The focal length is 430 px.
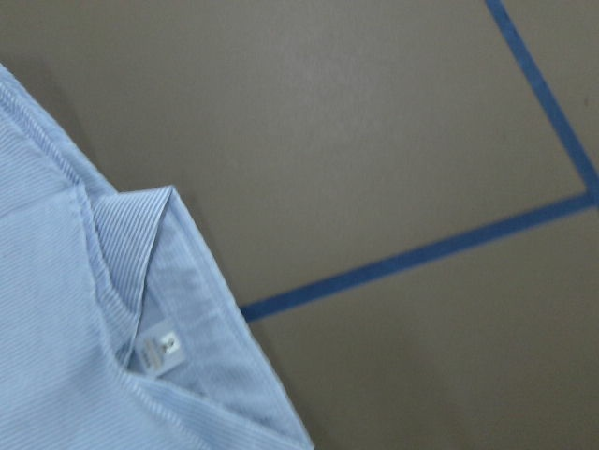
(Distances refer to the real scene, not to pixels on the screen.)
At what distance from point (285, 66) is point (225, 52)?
0.137 ft

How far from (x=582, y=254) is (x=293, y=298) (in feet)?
0.525

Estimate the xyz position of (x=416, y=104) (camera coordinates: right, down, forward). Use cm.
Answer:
(7.1, -7.3, 26.6)

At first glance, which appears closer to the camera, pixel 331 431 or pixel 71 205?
pixel 331 431

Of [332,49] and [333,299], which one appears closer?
[333,299]

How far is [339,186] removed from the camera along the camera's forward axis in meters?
0.255

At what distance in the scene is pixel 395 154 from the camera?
258mm

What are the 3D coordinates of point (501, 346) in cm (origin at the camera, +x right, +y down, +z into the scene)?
(10.5, 6.4, 22.6)

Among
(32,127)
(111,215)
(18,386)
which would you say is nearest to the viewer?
(18,386)

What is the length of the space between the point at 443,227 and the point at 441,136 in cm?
5.6

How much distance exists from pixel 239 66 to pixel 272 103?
36mm

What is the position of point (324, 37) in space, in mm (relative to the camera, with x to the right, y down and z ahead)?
(15, -121, 282)

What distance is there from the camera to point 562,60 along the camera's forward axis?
10.52 inches

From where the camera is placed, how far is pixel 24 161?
0.267 meters

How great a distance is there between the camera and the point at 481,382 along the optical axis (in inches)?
8.74

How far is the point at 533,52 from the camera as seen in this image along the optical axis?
10.62 inches

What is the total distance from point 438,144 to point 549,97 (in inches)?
2.95

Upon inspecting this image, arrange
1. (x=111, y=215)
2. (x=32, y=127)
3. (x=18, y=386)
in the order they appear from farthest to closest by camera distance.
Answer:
(x=32, y=127)
(x=111, y=215)
(x=18, y=386)

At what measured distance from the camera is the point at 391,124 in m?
0.263

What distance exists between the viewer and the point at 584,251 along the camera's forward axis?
0.236 m

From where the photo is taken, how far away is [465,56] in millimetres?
272

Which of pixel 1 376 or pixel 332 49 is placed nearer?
pixel 1 376

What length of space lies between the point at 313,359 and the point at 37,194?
7.48 inches
